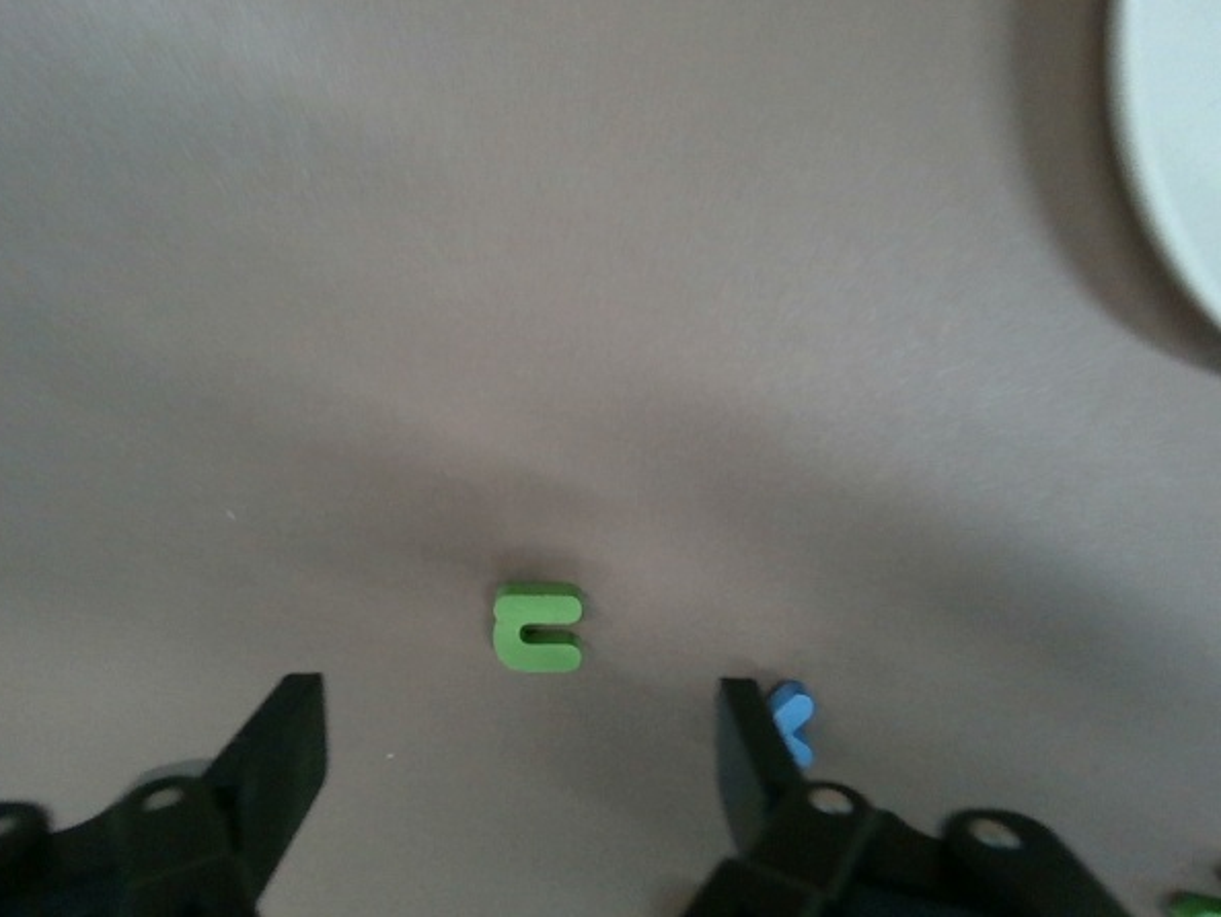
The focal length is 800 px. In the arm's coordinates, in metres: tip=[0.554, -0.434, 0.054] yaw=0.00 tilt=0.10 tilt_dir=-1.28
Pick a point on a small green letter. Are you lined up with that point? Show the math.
Small green letter: at (529, 607)
Spot straight below the gripper: (526, 621)
Gap right in the image ≈ 0.001 m
Gap up in the image ≈ 0.004 m
Image right, in the arm's axes = (cos(yaw), sin(yaw)) = (cos(0.00), sin(0.00)) = (1.000, 0.000)
Image up, in the arm's axes = (-sin(yaw), cos(yaw)) = (0.000, 1.000)
Move = gap right × image right + gap up × image up = 0.001 × (1.000, 0.000) + 0.004 × (0.000, 1.000) = (0.001, 0.004) m
New position = tip + move = (0.554, -0.434) + (0.001, 0.004) = (0.555, -0.430) m
Length of the move = √(0.001² + 0.004²) = 0.004 m
Lined up (within 0.02 m)? 0.004 < 0.02, so yes
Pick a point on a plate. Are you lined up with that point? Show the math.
Plate: at (1164, 62)
Spot straight below the gripper: (526, 621)
Gap right in the image ≈ 0.154 m
Gap up in the image ≈ 0.140 m
Image right, in the arm's axes = (cos(yaw), sin(yaw)) = (cos(0.00), sin(0.00)) = (1.000, 0.000)
Image up, in the arm's axes = (-sin(yaw), cos(yaw)) = (0.000, 1.000)
Move = gap right × image right + gap up × image up = 0.154 × (1.000, 0.000) + 0.140 × (0.000, 1.000) = (0.154, 0.140) m
New position = tip + move = (0.554, -0.434) + (0.154, 0.140) = (0.708, -0.294) m
Length of the move = √(0.154² + 0.140²) = 0.208 m
Lined up (within 0.02 m)? 0.208 ≥ 0.02, so no
